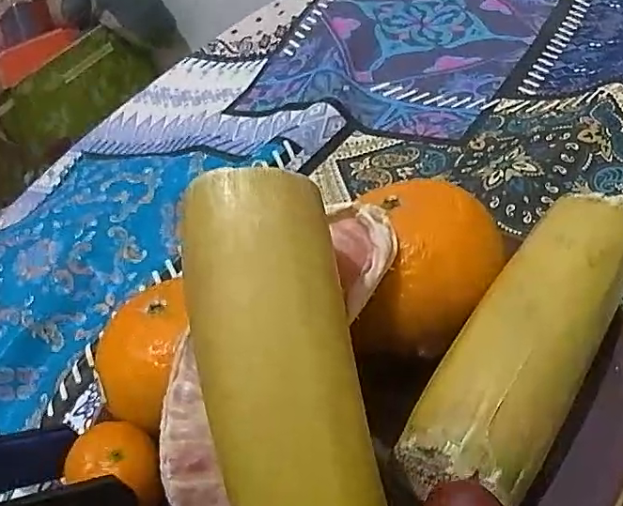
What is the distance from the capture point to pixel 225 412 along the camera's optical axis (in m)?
0.121

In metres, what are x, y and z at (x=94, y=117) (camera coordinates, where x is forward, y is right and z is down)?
(1.419, -0.571, -0.372)

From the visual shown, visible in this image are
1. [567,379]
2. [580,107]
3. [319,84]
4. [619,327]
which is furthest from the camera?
[319,84]

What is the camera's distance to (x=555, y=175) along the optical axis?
0.259 m

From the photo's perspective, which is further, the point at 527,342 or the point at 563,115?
the point at 563,115

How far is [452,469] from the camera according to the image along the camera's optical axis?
0.122 m

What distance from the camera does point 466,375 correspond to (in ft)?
0.444

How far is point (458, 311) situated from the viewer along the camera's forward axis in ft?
0.547

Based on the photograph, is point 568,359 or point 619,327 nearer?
point 568,359

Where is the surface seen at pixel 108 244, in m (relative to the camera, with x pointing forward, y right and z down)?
(0.329, -0.119, -0.010)

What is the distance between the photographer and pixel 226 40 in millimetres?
495

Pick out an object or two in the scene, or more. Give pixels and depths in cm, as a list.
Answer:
- plate [586, 474]: 12.6 cm

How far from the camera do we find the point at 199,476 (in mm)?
145

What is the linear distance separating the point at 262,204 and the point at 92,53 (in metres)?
1.506

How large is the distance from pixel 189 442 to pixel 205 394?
28mm

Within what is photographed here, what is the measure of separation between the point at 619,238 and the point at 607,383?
4.4cm

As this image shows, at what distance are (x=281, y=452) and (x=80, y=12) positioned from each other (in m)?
1.562

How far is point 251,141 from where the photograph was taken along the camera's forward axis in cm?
38.7
